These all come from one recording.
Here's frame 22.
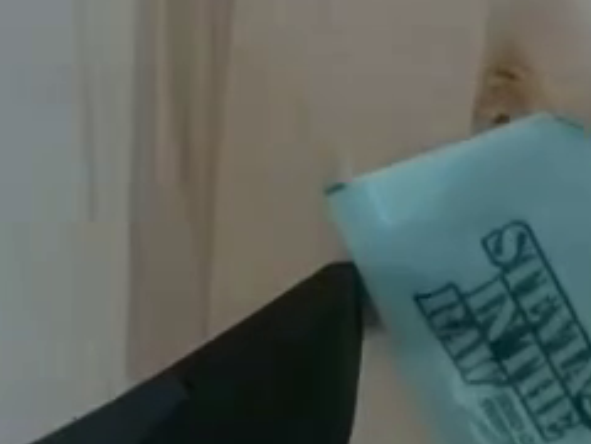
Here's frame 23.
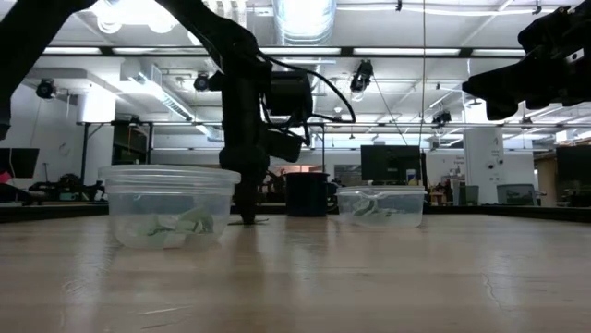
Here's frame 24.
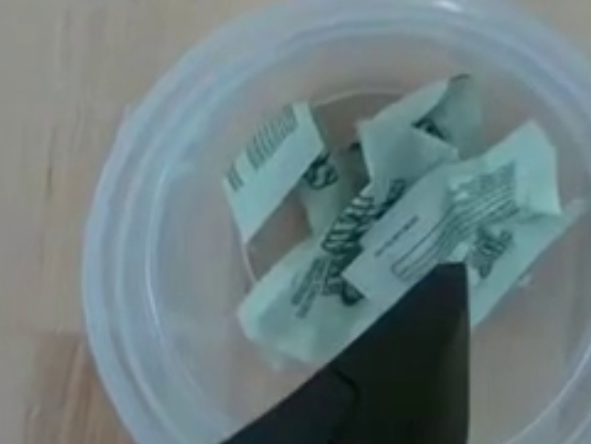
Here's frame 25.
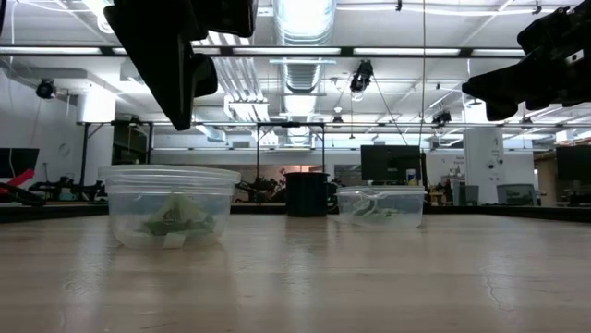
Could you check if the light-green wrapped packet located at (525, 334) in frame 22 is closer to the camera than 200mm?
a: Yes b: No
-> a
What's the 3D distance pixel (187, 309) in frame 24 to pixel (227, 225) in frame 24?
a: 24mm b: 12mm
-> a
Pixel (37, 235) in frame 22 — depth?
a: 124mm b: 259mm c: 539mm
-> a
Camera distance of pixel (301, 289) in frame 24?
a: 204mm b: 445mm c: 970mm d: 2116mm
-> a
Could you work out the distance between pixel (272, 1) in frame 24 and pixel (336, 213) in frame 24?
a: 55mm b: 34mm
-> a
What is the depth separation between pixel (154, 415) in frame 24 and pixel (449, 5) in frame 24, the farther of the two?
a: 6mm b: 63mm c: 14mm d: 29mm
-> d
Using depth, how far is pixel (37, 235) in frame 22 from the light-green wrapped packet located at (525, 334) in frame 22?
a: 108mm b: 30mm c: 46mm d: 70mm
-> d
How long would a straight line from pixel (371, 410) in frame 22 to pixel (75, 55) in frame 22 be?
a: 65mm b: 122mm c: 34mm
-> a
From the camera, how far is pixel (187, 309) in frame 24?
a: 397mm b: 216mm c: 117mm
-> b
